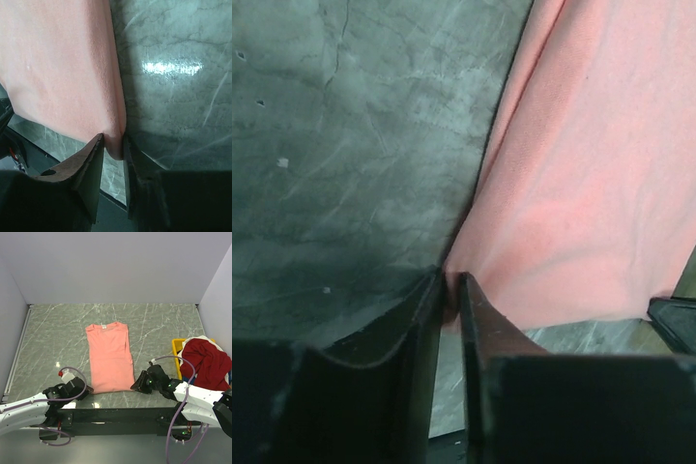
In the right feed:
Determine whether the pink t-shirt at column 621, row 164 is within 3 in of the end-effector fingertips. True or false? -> false
